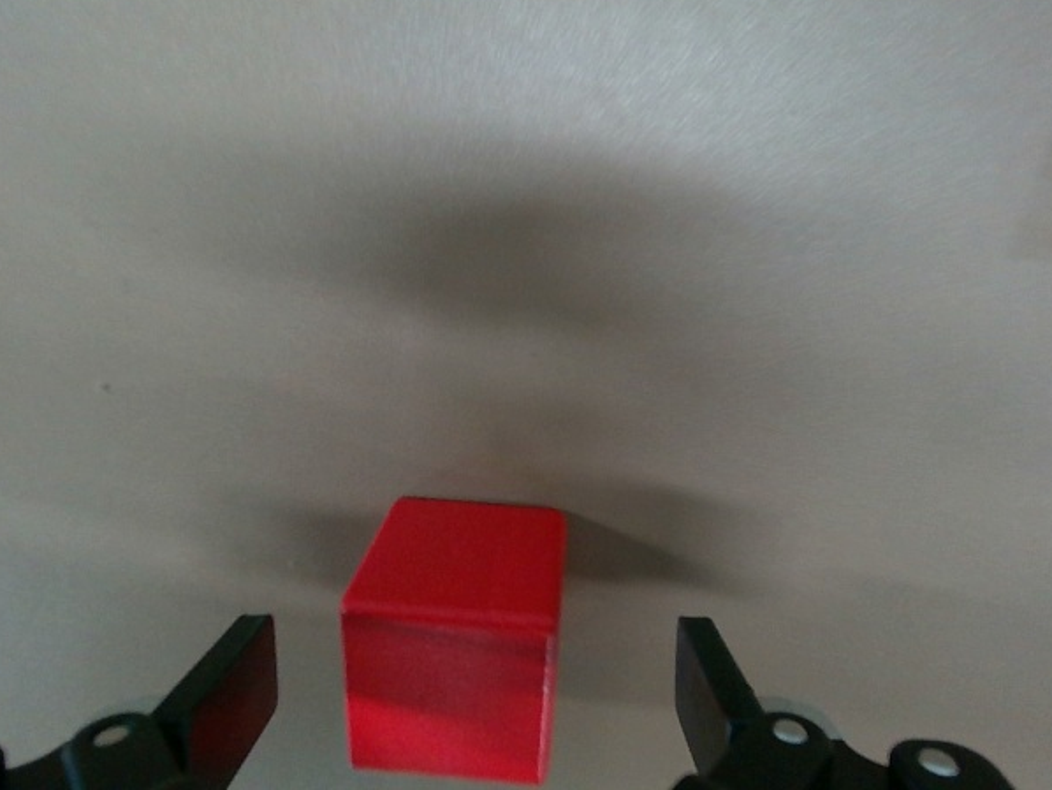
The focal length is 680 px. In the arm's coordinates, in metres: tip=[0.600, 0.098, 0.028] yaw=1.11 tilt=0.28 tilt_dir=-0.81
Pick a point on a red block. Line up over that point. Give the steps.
Red block: at (454, 660)
Going straight down, the gripper lands at: (478, 633)
Offset right in the image ≈ -0.004 m
Offset up in the image ≈ -0.002 m
Image right, in the arm's axes = (cos(yaw), sin(yaw)) = (cos(1.11), sin(1.11)) = (0.445, 0.896)
Image up, in the arm's axes = (-sin(yaw), cos(yaw)) = (-0.896, 0.445)
Move = offset right · image right + offset up · image up = -0.004 · (0.445, 0.896) + (-0.002) · (-0.896, 0.445) = (0.000, -0.004) m
Goal = tip + move = (0.600, 0.098) + (0.000, -0.004) = (0.600, 0.094) m
Length of the move = √(0.000² + (-0.004)²) = 0.004 m
Lined up before the move (within 0.02 m)? 0.004 < 0.02, so yes
